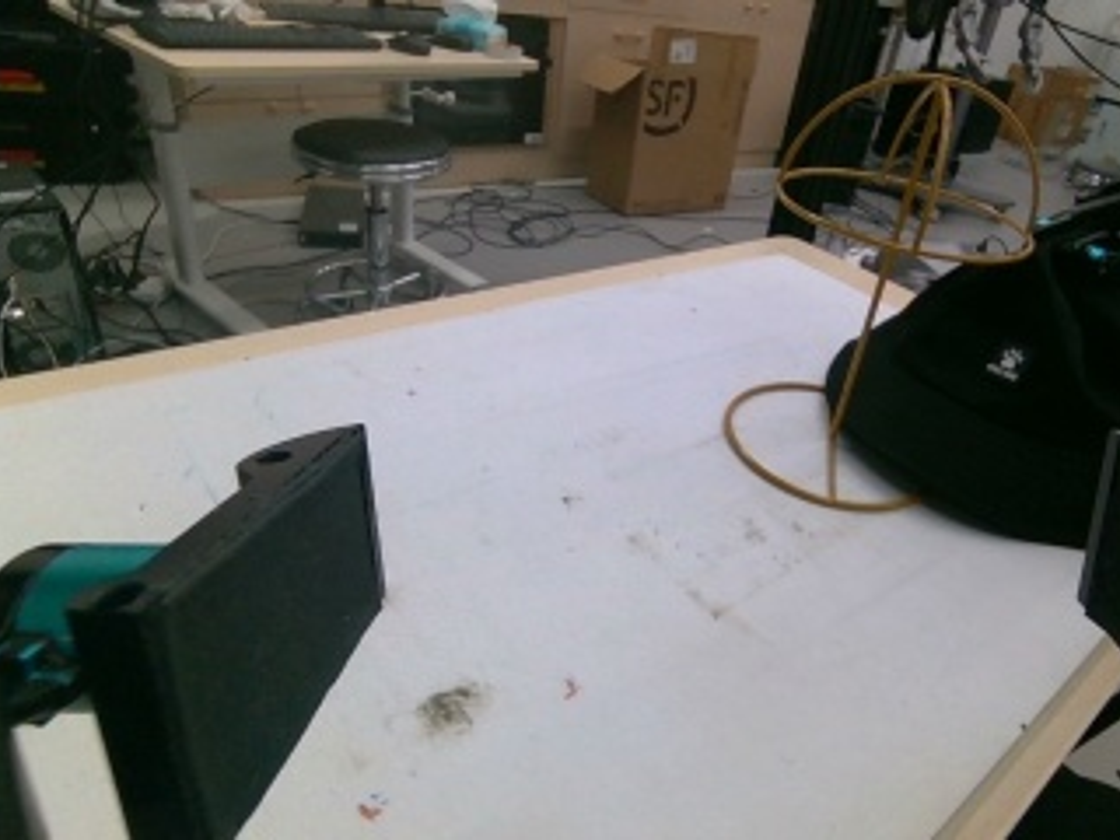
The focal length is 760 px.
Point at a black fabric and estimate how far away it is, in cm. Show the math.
Location: (1013, 369)
Opposite edges: (931, 502), (1100, 270)
Size in the image = sqrt((1100 - 931)**2 + (502 - 270)**2) = 287 px
Real size ~ 20.3 cm
Depth = focal length * real size / size in the image = 760 * 20.3 / 287 = 53.8 cm
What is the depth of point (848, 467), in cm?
54.3
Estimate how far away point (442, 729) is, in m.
0.33
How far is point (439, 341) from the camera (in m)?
0.60
